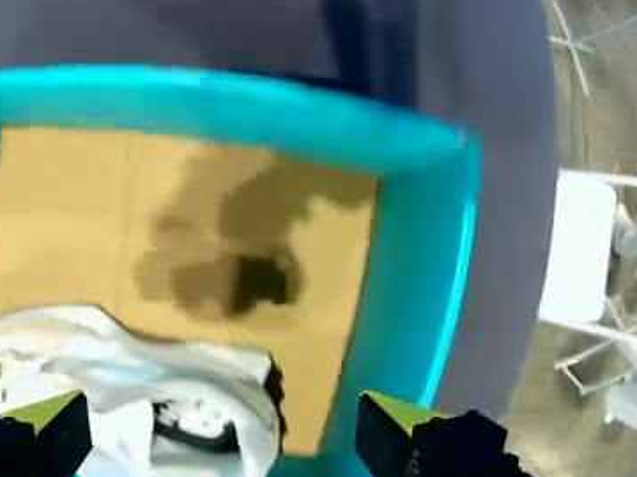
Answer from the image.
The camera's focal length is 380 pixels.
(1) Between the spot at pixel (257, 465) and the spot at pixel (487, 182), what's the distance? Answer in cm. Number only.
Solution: 32.6
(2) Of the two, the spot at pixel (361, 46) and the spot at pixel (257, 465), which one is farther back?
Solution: spot at pixel (361, 46)
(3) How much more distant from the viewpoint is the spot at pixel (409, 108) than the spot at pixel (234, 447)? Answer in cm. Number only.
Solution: 7.8
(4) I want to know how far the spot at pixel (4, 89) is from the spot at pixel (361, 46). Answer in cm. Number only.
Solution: 29.6
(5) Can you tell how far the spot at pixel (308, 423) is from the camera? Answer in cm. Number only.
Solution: 32.7
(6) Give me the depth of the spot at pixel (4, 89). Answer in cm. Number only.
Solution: 14.9
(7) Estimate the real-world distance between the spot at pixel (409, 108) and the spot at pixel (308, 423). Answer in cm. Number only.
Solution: 30.9
